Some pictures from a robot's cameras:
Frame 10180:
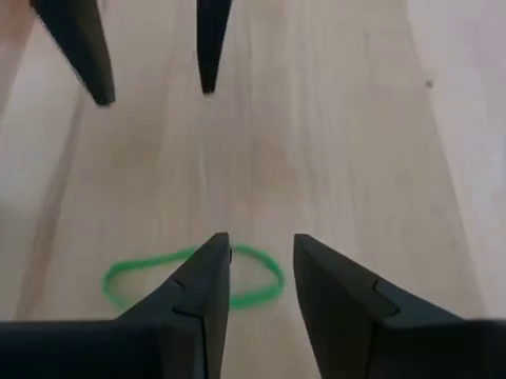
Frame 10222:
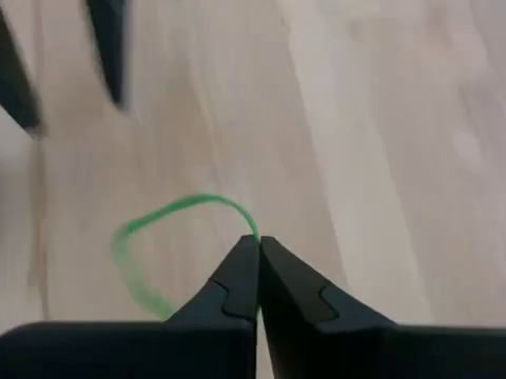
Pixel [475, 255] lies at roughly 22.1 centimeters from the camera.
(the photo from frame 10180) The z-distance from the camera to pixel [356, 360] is 6.6 centimeters.
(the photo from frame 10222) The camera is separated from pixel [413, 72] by 25.1 centimeters.
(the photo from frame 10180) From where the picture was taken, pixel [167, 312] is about 5.9 centimeters away.
